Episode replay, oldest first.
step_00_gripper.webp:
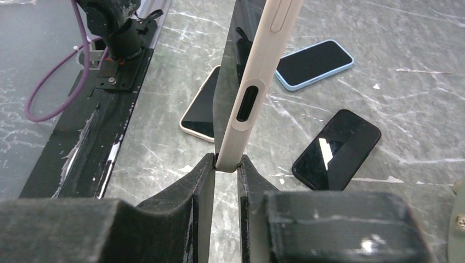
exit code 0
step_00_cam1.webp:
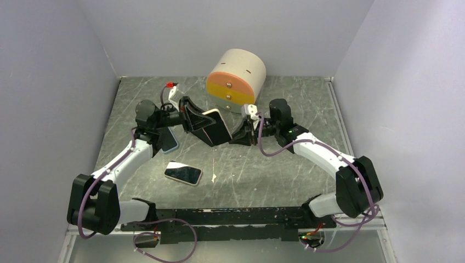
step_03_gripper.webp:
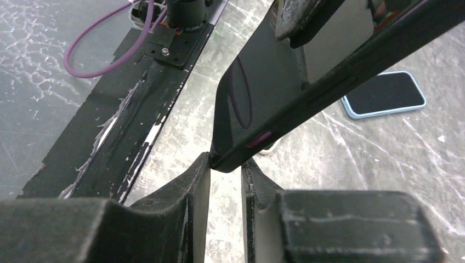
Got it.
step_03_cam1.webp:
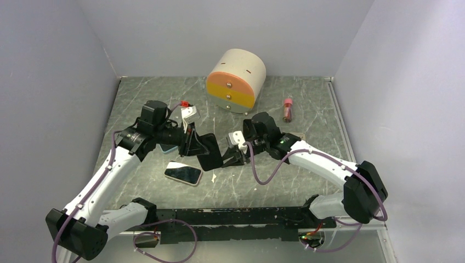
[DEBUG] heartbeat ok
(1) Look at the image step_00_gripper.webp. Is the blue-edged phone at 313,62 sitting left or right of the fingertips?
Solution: right
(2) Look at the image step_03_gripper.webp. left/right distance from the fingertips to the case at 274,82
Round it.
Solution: right 2 cm
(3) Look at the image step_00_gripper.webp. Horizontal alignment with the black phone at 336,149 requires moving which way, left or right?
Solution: right
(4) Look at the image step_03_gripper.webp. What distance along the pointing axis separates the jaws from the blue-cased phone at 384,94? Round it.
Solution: 23 cm
